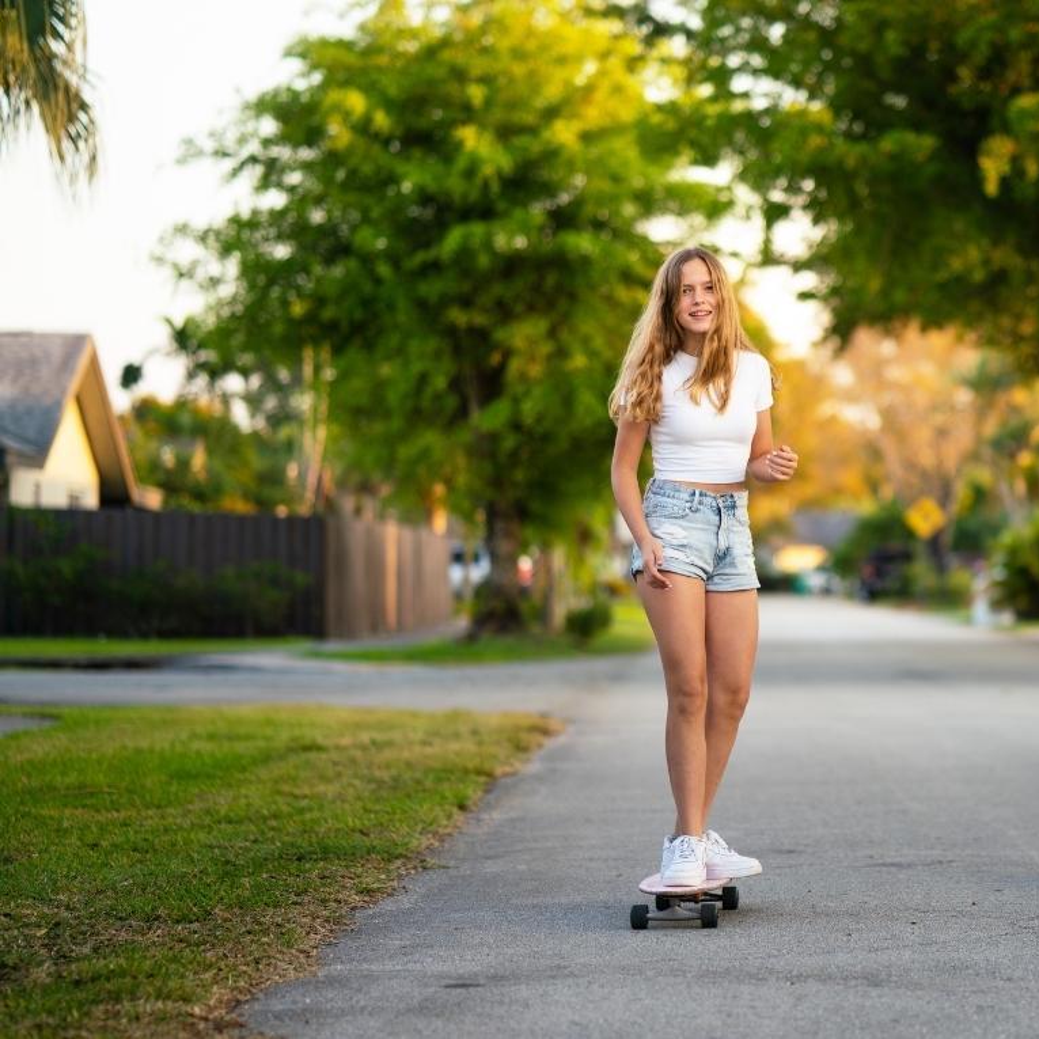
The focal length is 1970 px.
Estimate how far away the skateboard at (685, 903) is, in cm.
644.5
